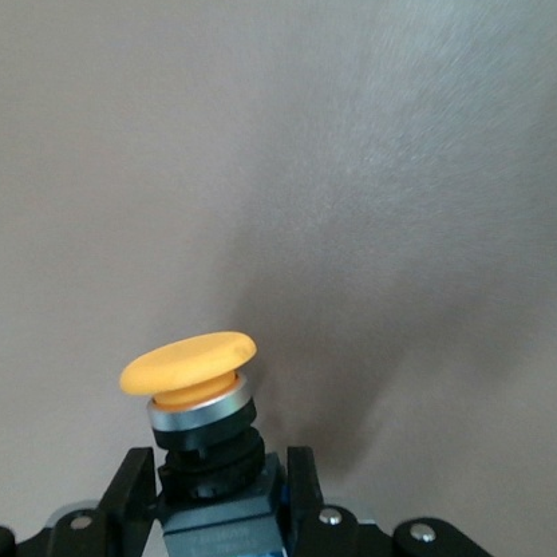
Work out how far the yellow-capped button at (189, 372) is from the camera's viewpoint. approx. 135 mm
Give me a length estimate for the yellow-capped button at (189, 372). approx. 36 mm
